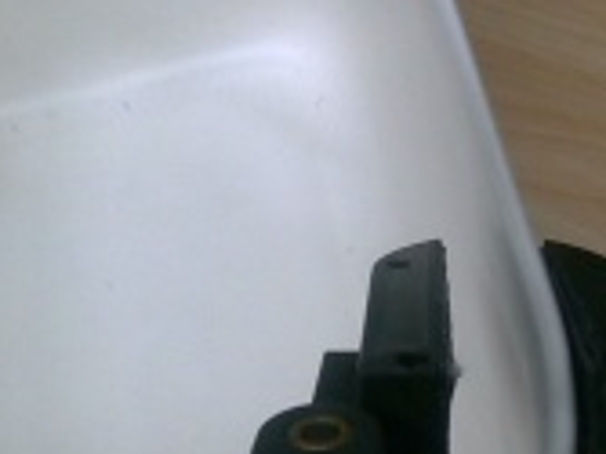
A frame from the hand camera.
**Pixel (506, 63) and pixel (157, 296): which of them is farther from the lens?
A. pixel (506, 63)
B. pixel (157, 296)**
A

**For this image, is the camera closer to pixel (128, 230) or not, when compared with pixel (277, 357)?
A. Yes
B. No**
B

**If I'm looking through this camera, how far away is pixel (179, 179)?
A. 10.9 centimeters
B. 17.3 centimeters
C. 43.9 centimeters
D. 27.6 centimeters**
D

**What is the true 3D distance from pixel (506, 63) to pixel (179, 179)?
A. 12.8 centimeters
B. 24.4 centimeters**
A

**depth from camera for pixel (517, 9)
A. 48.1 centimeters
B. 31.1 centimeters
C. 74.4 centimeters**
B

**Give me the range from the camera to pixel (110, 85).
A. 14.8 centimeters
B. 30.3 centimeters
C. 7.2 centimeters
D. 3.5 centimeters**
B

